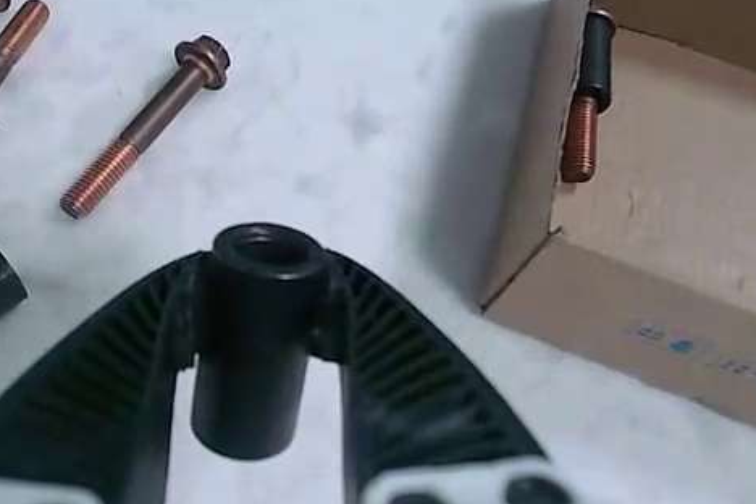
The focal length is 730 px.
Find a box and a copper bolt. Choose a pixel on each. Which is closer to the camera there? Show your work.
Box: at (655, 270), depth ≈ 17.8 cm
Copper bolt: at (202, 57), depth ≈ 24.3 cm
Compare the depths: 17.8 < 24.3
Closer to the camera: box
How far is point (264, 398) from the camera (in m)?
0.125
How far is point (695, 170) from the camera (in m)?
0.267
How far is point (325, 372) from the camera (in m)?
0.206
